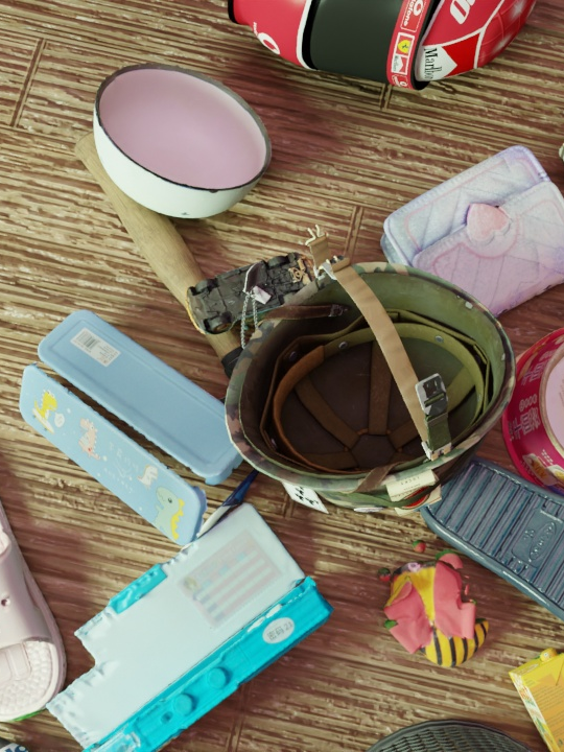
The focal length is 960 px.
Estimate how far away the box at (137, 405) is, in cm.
78.0
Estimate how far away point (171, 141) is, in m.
0.806
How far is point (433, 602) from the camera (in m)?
0.768
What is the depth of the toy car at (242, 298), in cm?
81.2
